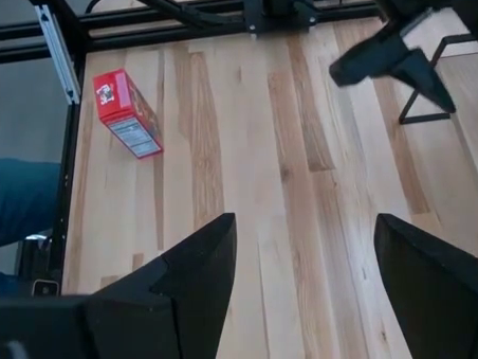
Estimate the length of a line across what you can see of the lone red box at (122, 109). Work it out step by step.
Actual span ≈ 13.4 cm
Edges: (99, 75), (153, 154)
Apparent span = √((153 - 99)² + (154 - 75)²) = 96 px
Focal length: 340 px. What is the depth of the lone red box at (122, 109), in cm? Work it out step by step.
Depth = focal length × actual span / apparent span = 340 × 13.4 / 96 = 47.5 cm
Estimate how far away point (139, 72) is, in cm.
60.5
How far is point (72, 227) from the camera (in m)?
0.501
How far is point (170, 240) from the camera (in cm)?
48.9
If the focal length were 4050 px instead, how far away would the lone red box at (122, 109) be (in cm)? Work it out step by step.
Depth = focal length × actual span / apparent span = 4050 × 13.4 / 96 = 565.3 cm
